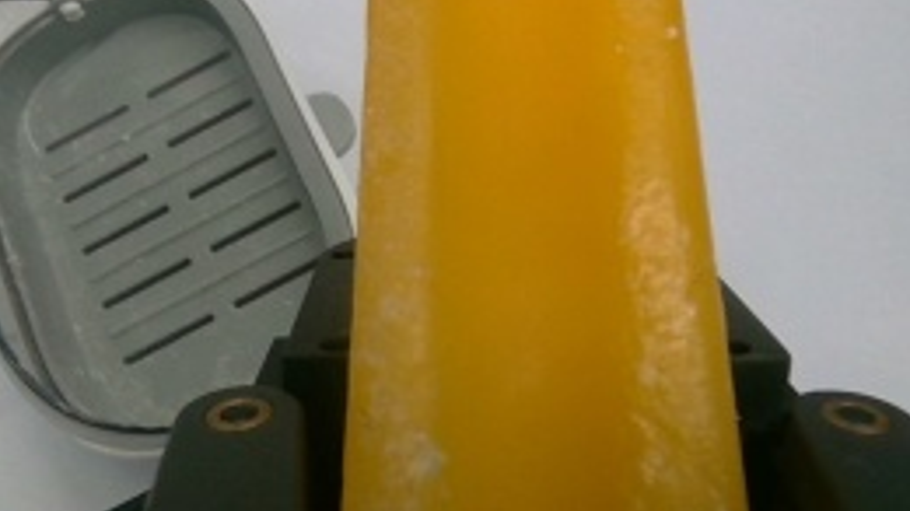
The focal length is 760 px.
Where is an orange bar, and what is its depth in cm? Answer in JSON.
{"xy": [537, 246], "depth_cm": 7.7}
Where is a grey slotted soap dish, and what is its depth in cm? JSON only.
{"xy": [124, 211], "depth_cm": 20.0}
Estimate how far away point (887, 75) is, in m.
0.281
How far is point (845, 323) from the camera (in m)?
0.247
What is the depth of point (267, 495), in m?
0.067
